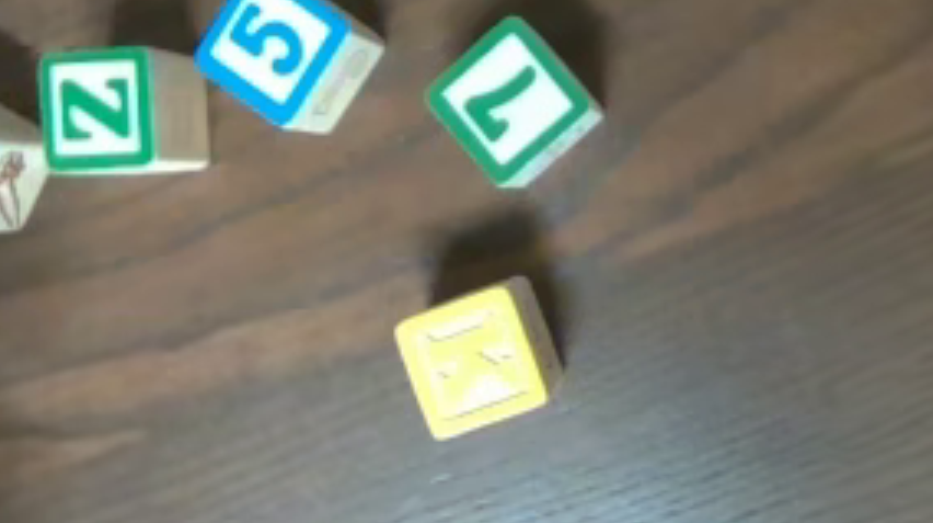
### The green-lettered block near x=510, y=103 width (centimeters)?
3 cm

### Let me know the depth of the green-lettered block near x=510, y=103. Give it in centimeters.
25 cm

